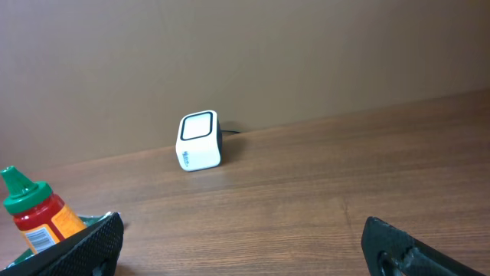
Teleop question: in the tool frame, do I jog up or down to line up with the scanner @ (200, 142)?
down
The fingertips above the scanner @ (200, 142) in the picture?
no
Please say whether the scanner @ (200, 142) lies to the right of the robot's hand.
no
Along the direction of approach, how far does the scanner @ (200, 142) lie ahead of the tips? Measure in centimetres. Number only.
38.5
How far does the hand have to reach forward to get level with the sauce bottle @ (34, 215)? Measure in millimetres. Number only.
127
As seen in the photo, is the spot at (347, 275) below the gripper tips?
yes
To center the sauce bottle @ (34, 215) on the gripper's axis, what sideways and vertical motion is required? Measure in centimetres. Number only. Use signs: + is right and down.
-21.8, 11.0
